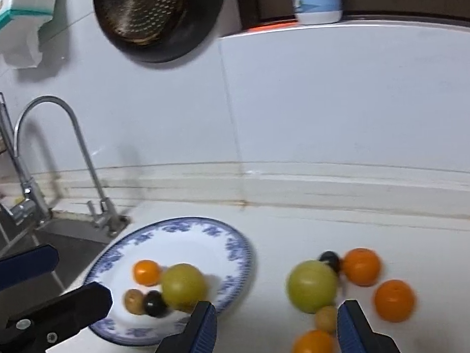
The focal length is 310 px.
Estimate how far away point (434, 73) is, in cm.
30.5
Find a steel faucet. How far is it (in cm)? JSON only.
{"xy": [107, 216], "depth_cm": 46.8}
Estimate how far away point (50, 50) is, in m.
0.422
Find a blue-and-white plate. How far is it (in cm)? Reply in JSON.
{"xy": [208, 244], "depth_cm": 39.7}
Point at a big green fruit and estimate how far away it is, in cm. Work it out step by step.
Position in the image: (310, 283)
Edge pixels: (288, 296), (336, 274)
Apparent size = √((336 − 288)² + (296 − 274)²) = 53 px
Physical size ≈ 4.8 cm
Distance = focal length × physical size / apparent size = 310 × 4.8 / 53 = 28.1 cm
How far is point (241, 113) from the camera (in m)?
0.413
